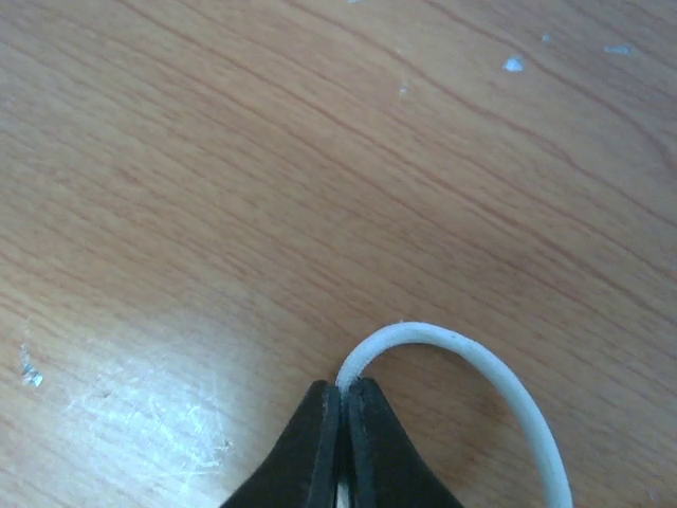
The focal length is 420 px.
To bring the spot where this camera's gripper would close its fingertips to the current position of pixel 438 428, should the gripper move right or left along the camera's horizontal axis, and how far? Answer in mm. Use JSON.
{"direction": "right", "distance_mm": 23}

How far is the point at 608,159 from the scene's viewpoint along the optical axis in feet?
0.314

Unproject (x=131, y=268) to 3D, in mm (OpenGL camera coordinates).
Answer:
(-50, -4, -100)

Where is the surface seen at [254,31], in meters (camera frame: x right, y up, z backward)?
(-0.020, 0.053, -0.097)

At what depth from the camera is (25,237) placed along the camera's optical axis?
3.95 inches

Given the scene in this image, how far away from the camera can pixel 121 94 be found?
0.324 ft

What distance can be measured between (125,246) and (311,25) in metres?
0.069

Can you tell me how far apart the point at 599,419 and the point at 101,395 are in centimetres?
12.0

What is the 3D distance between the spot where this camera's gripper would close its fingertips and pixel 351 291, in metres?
0.025

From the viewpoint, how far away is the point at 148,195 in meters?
0.099

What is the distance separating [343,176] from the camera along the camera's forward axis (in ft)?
0.320

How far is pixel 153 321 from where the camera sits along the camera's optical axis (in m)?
0.100

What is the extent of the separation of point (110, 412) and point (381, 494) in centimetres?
7.9

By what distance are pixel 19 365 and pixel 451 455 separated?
0.108 m

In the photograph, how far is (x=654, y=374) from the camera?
9.6cm

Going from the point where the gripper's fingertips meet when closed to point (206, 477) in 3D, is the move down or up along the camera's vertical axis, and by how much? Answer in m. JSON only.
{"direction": "down", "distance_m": 0.021}

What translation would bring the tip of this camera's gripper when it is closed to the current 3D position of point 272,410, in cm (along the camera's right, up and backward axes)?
(-1.7, -0.4, -0.4)

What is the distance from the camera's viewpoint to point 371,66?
0.318 ft

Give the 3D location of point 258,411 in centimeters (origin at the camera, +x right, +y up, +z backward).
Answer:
(-1.9, -3.8, -10.0)

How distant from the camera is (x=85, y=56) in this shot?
99 mm

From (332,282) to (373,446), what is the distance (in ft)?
0.140

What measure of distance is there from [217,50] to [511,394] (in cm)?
10.7
